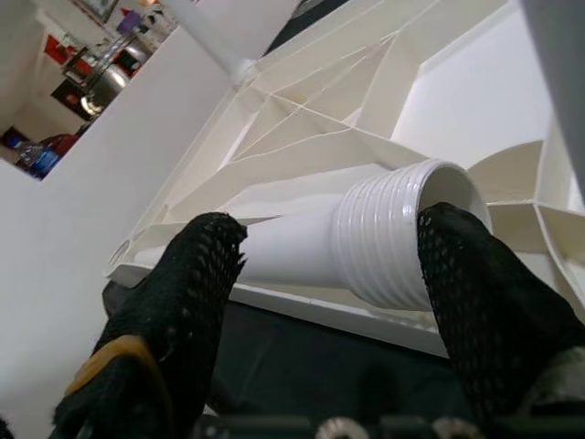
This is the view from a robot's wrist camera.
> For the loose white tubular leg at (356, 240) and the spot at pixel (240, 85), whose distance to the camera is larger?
The farther one is the spot at pixel (240, 85).
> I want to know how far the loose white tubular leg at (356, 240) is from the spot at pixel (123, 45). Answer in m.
Roughly 1.101 m in a straight line.
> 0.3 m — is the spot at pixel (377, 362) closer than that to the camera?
yes
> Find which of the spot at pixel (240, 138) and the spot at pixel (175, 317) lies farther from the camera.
It would be the spot at pixel (240, 138).
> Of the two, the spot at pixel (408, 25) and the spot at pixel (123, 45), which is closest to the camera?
That's the spot at pixel (408, 25).
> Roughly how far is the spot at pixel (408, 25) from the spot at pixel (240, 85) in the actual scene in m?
I get 0.294 m.
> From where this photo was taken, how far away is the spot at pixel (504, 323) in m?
It's 0.063 m away.
